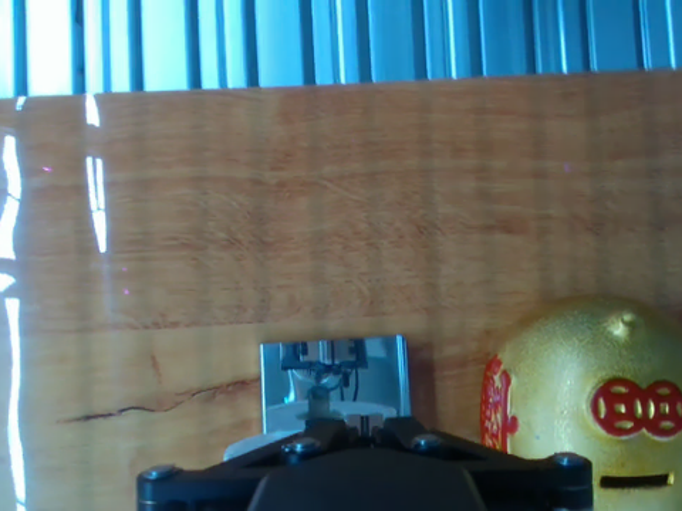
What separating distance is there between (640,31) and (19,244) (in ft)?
1.50

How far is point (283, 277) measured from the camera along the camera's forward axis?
0.45m

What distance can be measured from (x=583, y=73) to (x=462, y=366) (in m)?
0.23

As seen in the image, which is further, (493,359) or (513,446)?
(493,359)

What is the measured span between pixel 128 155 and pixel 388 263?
0.19m

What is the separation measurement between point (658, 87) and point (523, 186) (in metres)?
0.12

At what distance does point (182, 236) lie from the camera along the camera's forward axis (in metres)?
0.45

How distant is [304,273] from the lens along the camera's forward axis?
1.460ft

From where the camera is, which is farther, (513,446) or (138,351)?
(138,351)

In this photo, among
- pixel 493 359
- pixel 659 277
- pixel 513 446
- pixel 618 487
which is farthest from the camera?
pixel 659 277

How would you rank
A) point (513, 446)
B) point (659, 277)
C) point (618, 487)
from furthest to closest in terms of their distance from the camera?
point (659, 277)
point (513, 446)
point (618, 487)

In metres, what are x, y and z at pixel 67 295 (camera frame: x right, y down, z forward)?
(-0.184, 0.027, 0.446)

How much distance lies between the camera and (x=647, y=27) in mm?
452

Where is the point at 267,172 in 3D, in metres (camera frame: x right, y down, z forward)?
(-0.051, -0.058, 0.448)

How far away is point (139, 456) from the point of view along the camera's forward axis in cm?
44.0

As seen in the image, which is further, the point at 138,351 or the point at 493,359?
the point at 138,351

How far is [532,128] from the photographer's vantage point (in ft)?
1.47

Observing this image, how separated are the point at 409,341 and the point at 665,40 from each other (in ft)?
0.93

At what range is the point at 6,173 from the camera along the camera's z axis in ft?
1.48

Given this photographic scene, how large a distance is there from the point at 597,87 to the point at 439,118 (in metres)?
0.12

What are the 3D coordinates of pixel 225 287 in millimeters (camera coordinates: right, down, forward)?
(-79, 22, 445)

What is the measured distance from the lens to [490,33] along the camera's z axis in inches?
17.87

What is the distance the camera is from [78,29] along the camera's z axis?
0.46m
